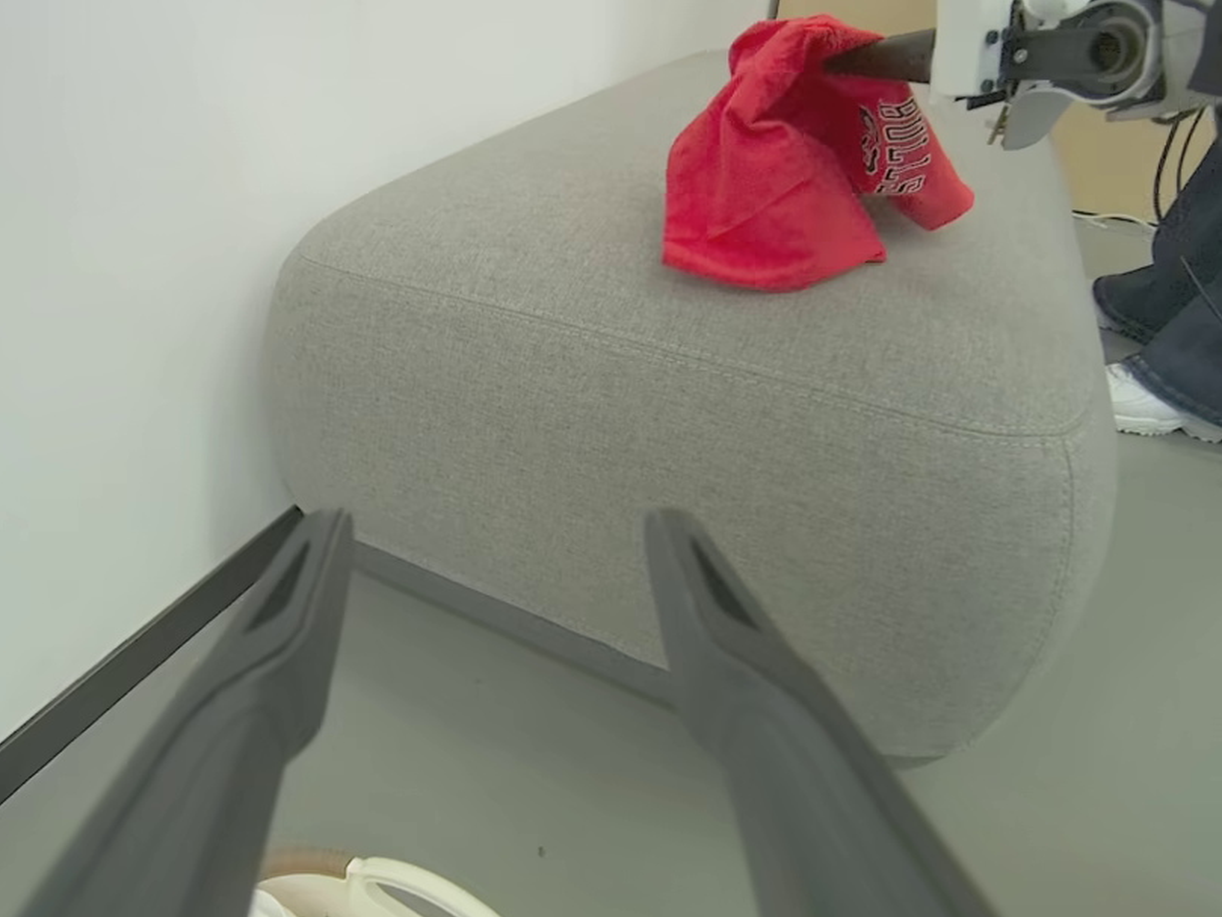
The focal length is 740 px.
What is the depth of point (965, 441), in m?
0.36
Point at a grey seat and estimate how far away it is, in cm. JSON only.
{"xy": [694, 358], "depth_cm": 41.0}
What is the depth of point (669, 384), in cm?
41.3
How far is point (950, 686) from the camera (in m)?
0.40
